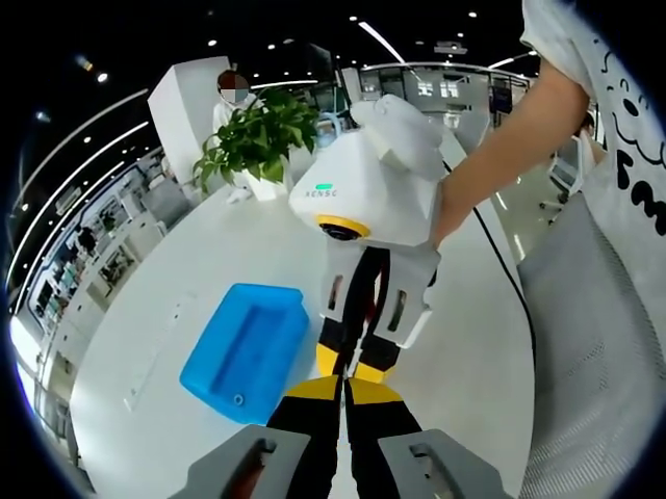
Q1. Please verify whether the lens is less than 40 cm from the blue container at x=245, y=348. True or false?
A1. True

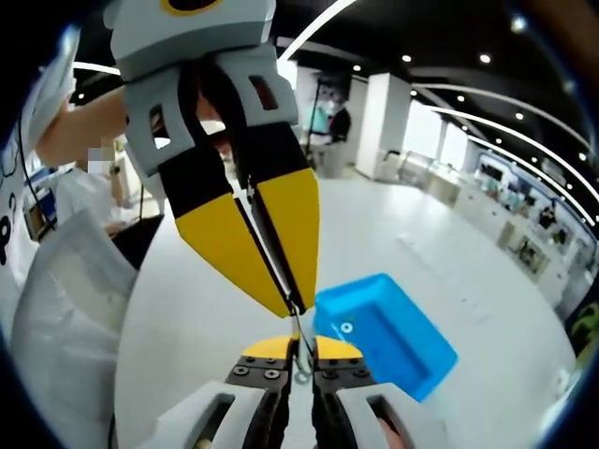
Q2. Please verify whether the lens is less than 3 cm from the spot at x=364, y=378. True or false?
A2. False

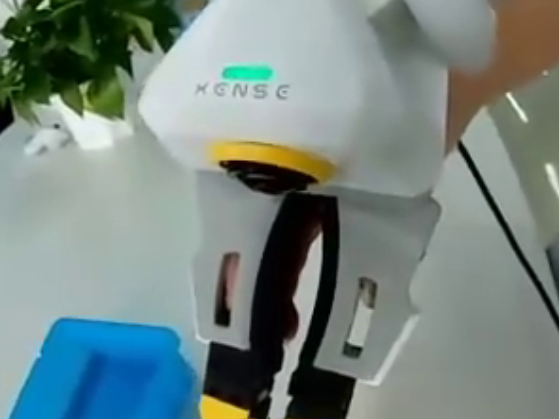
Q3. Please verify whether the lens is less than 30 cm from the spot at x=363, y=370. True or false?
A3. True

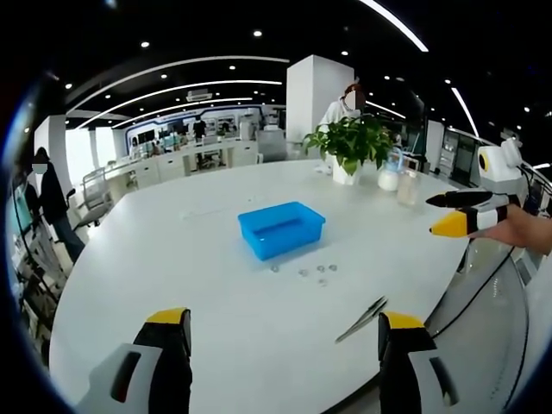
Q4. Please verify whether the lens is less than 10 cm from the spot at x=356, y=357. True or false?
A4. False

